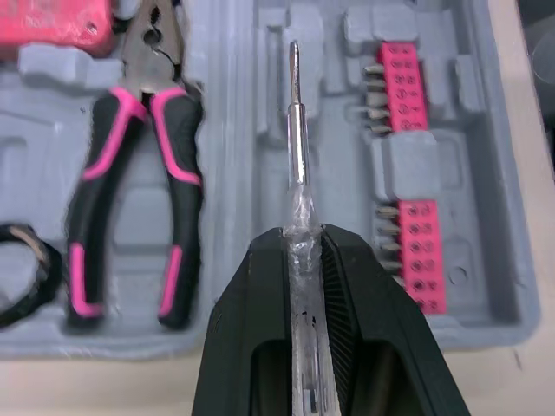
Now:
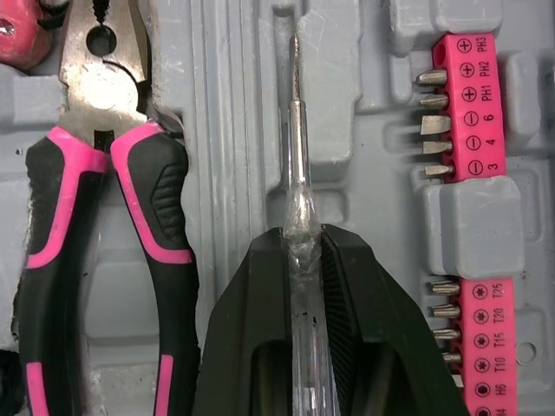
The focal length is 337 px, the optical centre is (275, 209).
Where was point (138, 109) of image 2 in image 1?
[172, 79]
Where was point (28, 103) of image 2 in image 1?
[95, 78]
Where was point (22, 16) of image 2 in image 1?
[102, 22]
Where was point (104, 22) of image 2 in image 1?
[156, 27]
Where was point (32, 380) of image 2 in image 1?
[74, 257]
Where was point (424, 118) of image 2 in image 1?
[369, 93]
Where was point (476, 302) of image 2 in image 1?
[410, 218]
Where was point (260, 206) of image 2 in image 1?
[252, 145]
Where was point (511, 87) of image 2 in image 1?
[427, 75]
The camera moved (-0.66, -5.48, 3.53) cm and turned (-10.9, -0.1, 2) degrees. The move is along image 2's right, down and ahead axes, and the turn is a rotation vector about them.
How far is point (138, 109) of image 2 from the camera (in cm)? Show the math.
In image 1: (172, 79)
Lens distortion: small
Without the rotation = (172, 79) rotated by (10.9, 0.1, -2) degrees = (156, 3)
Disparity in y = 3 − 109 = -106 px
Pixels from centre = 3 − 209 = -206 px
Depth = (focal length × move down − pixels from centre × move ahead) ÷ disparity = (337 × (-5.48) − (-206) × 3.53) ÷ (-106) = (-1846.76 − (-727.18)) ÷ (-106) = -1119.58 ÷ (-106) = 10.6 cm
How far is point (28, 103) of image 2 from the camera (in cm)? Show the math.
In image 1: (95, 78)
Lens distortion: small
Without the rotation = (95, 78) rotated by (10.9, 0.1, -2) degrees = (72, 5)
Disparity in y = 5 − 103 = -98 px
Pixels from centre = 5 − 209 = -204 px
Depth = (focal length × move down − pixels from centre × move ahead) ÷ disparity = (337 × (-5.48) − (-204) × 3.53) ÷ (-98) = (-1846.76 − (-720.12)) ÷ (-98) = -1126.64 ÷ (-98) = 11.5 cm
